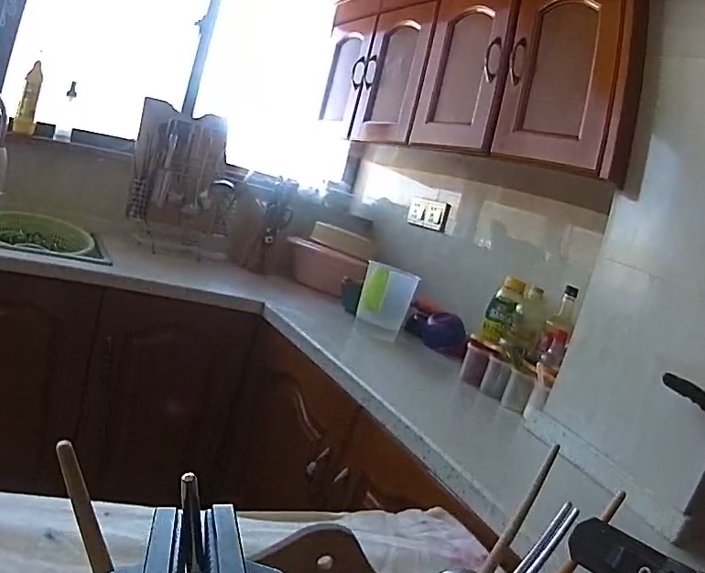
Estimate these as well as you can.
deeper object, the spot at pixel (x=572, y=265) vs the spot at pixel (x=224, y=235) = The spot at pixel (x=224, y=235)
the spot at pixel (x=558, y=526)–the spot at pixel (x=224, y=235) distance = 1.5 m
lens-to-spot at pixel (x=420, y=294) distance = 1.7 m
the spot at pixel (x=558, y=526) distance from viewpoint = 0.2 m
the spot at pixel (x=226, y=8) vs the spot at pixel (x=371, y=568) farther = The spot at pixel (x=226, y=8)
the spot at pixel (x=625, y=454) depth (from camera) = 0.8 m
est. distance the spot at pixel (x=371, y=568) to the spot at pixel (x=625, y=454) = 0.8 m
